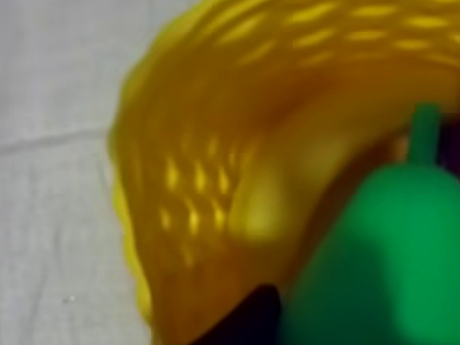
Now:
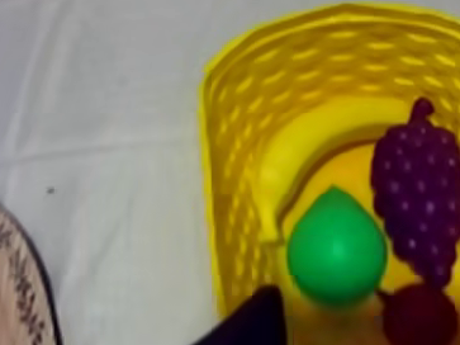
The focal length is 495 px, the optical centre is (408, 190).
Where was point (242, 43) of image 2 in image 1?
[189, 31]
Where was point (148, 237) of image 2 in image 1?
[91, 289]
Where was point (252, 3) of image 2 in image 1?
out of view
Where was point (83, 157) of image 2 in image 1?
out of view
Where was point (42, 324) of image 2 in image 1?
out of view
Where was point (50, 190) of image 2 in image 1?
out of view
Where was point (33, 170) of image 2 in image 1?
out of view
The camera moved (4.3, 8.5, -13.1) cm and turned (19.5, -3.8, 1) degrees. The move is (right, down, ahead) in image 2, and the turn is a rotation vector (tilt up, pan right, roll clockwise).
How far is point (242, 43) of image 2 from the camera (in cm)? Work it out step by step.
In image 1: (189, 31)
Lens distortion: too large to triangulate
Depth by eye ≈ 26.3 cm
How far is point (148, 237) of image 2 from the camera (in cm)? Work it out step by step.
In image 1: (91, 289)
Lens distortion: too large to triangulate
Depth by eye ≈ 31.6 cm
